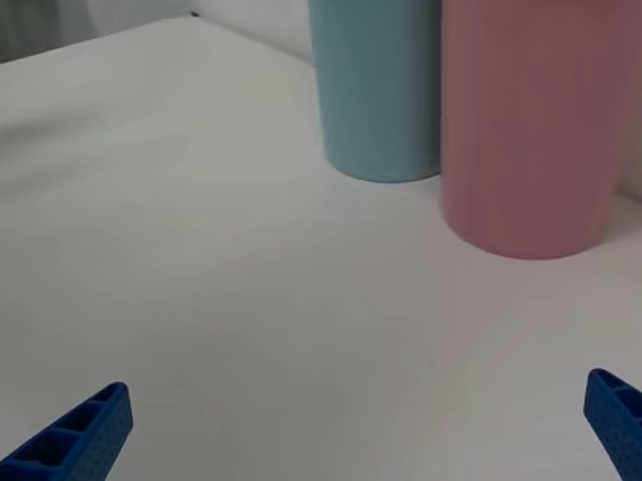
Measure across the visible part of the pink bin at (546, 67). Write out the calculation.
Real size ~ 14.3 cm
Edges: (442, 94), (639, 94)
Size in pixels = 639 - 442 = 197 px
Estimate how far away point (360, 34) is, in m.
0.516
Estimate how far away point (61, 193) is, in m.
0.613
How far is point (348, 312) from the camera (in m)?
0.458
